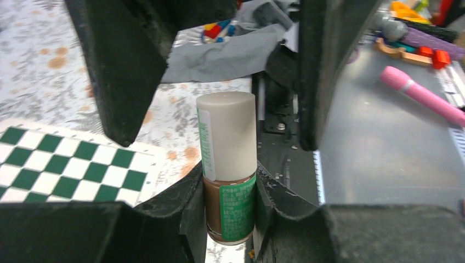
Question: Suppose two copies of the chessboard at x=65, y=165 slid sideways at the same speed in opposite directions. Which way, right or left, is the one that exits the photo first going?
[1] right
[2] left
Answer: [2] left

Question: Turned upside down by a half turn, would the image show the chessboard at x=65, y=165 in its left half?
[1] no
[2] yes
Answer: [1] no

